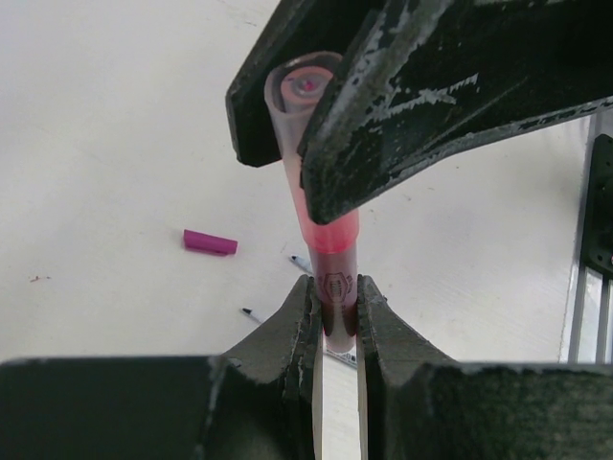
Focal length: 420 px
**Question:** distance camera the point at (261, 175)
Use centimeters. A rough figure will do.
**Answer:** ~38 cm

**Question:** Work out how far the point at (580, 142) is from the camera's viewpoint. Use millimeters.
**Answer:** ~485 mm

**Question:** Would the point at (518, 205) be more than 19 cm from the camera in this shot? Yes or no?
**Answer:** yes

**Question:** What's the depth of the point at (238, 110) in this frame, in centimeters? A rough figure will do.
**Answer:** ~7 cm

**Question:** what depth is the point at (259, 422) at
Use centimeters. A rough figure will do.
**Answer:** ~5 cm

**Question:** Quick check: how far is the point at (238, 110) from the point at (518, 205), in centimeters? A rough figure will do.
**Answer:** ~43 cm

